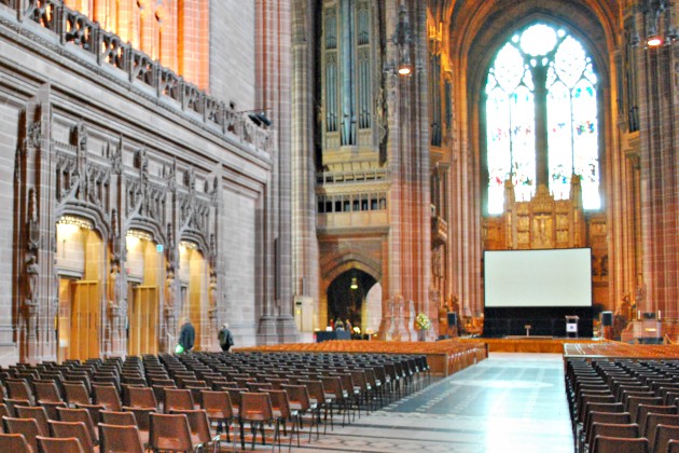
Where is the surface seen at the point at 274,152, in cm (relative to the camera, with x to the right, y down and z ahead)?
(-251, -284, 3112)

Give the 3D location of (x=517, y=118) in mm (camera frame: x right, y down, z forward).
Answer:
(13214, -8024, 59875)

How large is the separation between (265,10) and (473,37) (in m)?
29.8

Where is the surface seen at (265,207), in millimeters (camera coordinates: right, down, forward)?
(-2785, -711, 30484)

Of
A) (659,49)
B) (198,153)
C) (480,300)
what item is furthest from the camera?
(480,300)

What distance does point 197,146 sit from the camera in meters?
25.1

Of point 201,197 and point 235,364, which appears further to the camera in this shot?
point 201,197

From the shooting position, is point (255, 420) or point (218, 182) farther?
point (218, 182)

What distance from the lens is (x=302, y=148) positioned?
41.0 meters

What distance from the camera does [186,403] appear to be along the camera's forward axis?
970 cm

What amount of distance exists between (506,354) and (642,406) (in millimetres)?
29434

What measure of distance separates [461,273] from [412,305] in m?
13.6

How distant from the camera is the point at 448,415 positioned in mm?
14227

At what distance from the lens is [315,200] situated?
41.8 m

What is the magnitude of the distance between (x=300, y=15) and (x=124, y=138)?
2242 cm

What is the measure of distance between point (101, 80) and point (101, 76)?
0.45 ft

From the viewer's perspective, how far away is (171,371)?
13.4m

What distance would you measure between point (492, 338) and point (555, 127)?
20.5 meters

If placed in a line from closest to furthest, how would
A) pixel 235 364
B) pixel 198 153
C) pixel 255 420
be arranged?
pixel 255 420 → pixel 235 364 → pixel 198 153

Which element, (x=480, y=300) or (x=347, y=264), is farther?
(x=480, y=300)

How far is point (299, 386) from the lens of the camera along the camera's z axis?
1130 cm

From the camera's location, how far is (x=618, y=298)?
4953 centimetres

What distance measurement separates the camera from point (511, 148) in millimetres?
59594
